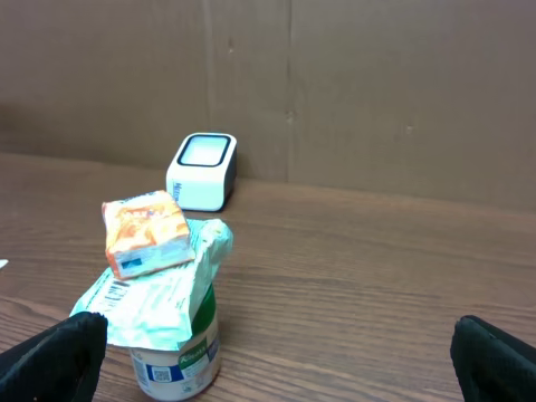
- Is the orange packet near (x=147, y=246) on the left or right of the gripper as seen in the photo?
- Left.
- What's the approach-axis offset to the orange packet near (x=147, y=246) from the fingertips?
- 12.7 cm.
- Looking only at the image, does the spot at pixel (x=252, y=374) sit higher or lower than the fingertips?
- Lower.
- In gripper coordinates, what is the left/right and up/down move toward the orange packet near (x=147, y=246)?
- 8.6 cm left; 5.3 cm down.
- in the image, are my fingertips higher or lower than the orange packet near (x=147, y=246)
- Lower.
